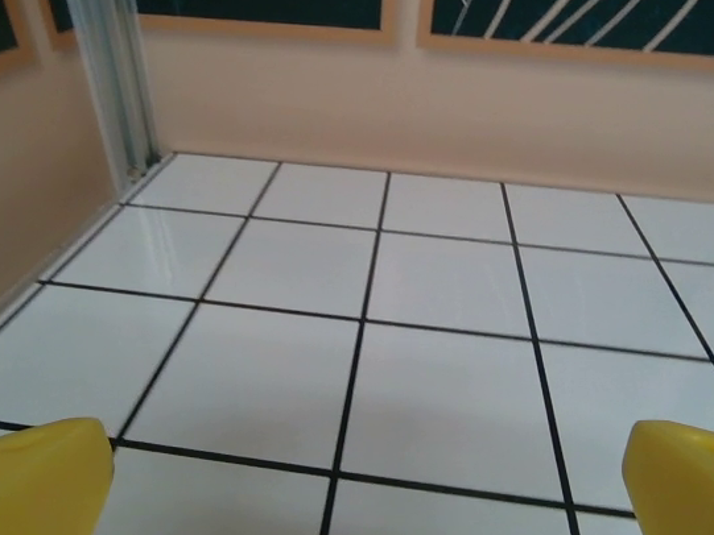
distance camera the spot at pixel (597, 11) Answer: 40.4 cm
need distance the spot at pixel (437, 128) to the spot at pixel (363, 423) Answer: 31.4 cm
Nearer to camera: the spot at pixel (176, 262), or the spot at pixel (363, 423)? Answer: The spot at pixel (363, 423)
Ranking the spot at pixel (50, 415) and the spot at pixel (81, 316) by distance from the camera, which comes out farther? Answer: The spot at pixel (81, 316)
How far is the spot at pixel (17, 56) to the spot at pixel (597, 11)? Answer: 44.1 cm
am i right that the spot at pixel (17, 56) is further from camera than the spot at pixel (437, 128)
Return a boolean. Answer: False
